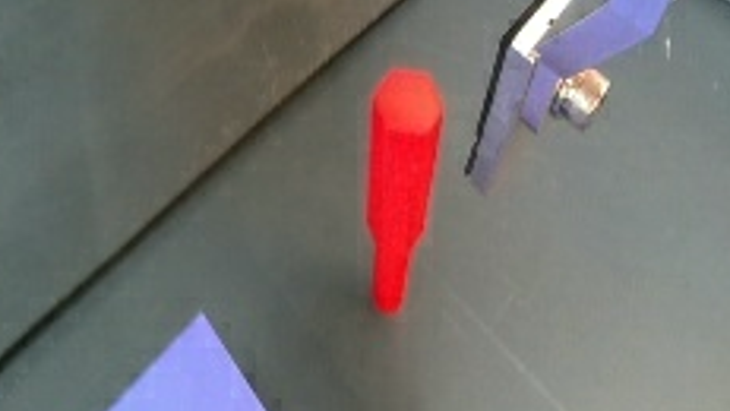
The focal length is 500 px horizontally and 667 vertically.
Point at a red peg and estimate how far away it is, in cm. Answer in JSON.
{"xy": [409, 109], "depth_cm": 15.2}
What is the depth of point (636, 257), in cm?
24.0
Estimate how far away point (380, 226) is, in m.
0.18
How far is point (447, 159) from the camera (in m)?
0.27
